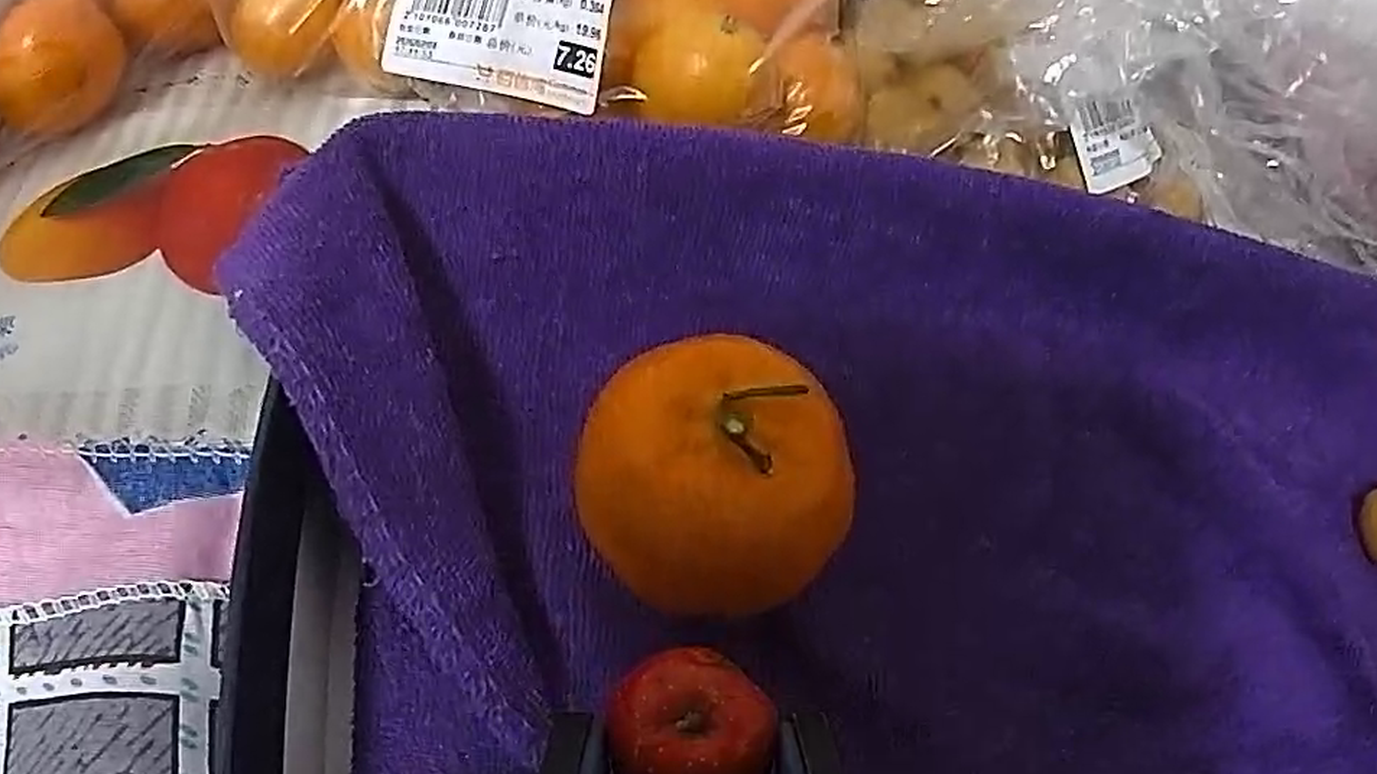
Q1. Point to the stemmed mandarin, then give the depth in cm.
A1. (715, 475), 12.1 centimetres

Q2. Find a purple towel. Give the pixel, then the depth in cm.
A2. (1067, 410), 18.4 centimetres

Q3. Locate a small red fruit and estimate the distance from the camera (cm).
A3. (694, 731), 11.5 centimetres

